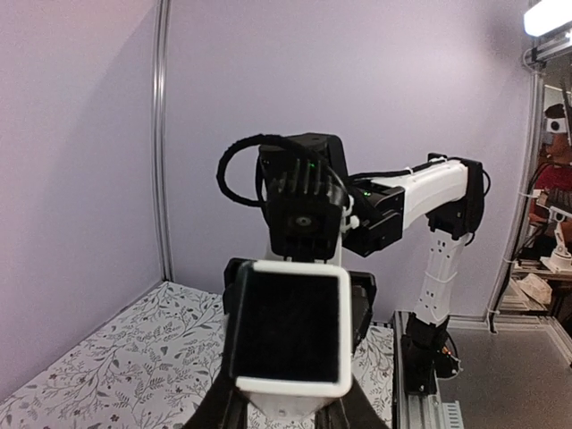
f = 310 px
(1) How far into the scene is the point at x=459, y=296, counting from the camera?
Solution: ~28.9 in
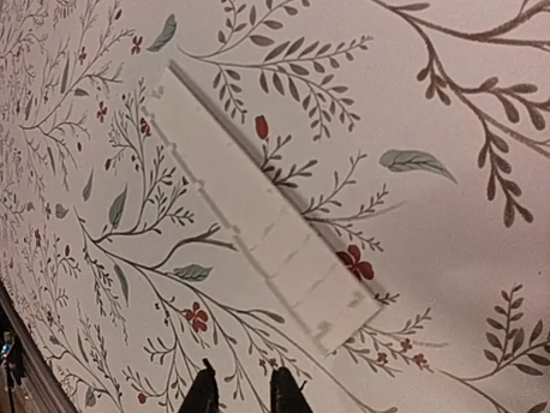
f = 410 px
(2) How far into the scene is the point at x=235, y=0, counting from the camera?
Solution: ~6.2 in
